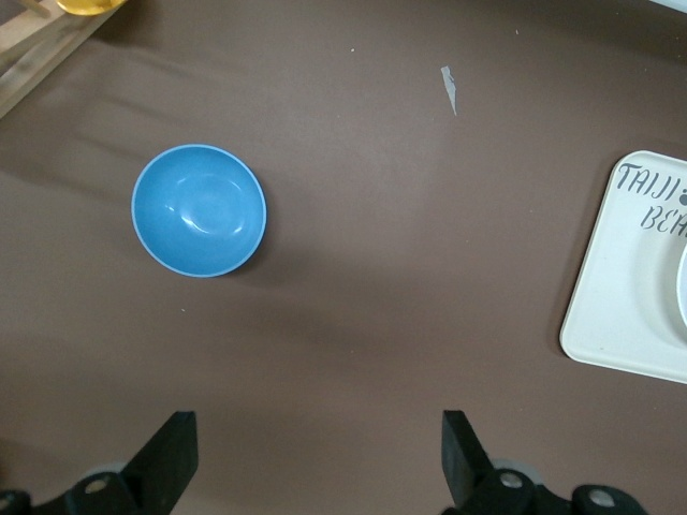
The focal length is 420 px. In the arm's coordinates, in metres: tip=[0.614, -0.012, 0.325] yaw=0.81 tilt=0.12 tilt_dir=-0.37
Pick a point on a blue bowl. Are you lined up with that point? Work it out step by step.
Blue bowl: pixel (199, 209)
Going straight down, the gripper lands at: (325, 260)
Error right in the picture ≈ -0.138 m
Error up in the picture ≈ 0.064 m
Picture right, in the arm's axes = (cos(yaw), sin(yaw)) = (cos(0.81), sin(0.81)) = (0.689, 0.724)
Picture up, in the arm's axes = (-sin(yaw), cos(yaw)) = (-0.724, 0.689)
Move = error right × picture right + error up × picture up = -0.138 × (0.689, 0.724) + 0.064 × (-0.724, 0.689) = (-0.141, -0.056) m
Target = tip + move = (0.614, -0.012) + (-0.141, -0.056) = (0.473, -0.068) m
Length of the move = √((-0.141)² + (-0.056)²) = 0.152 m
Lined up (within 0.02 m)? 0.152 ≥ 0.02, so no
